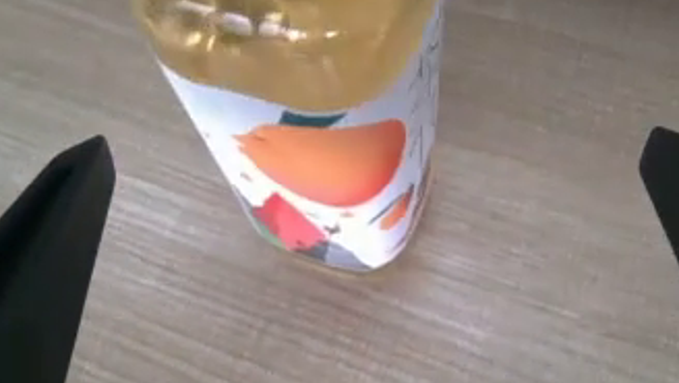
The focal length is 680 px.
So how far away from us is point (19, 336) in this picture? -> 7.9 cm
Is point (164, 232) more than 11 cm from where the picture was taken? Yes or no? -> yes
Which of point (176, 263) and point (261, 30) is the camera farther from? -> point (176, 263)
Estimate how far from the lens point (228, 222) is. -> 27.4 cm
